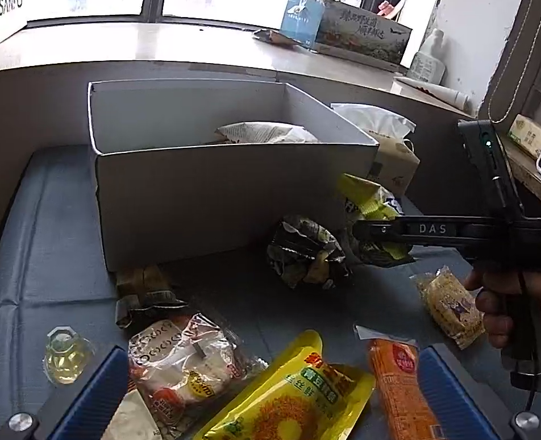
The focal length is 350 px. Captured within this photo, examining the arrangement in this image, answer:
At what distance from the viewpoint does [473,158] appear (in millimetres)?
232

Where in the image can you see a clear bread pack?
(186, 364)

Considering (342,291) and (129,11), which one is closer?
(342,291)

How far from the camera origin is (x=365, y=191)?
1.070ft

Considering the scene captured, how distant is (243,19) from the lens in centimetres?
97.2

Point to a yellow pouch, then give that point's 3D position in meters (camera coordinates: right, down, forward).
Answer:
(282, 425), at (0.008, 0.135, 0.202)

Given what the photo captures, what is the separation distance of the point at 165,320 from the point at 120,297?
0.136 ft

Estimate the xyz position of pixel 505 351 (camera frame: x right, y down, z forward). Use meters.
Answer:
(0.187, 0.101, 0.217)

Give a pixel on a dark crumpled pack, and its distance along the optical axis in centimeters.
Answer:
[308,252], 30.5 centimeters

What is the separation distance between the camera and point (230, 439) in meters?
0.192

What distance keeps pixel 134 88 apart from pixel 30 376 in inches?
13.44

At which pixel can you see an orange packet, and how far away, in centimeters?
(407, 409), 22.3 centimeters

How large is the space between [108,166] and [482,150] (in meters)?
0.279

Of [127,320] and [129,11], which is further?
[129,11]

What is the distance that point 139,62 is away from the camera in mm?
443

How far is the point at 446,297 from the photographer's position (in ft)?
1.106

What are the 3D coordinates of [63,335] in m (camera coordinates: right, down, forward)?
(-0.152, 0.082, 0.213)

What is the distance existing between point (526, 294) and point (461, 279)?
213 millimetres

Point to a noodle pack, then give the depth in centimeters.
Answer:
[449,308], 32.3 centimeters

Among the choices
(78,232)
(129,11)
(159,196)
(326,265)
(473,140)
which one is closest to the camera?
(473,140)

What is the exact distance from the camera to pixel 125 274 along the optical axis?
0.263 metres

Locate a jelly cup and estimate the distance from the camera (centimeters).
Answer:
(63, 354), 20.1 centimeters

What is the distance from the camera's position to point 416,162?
498 mm
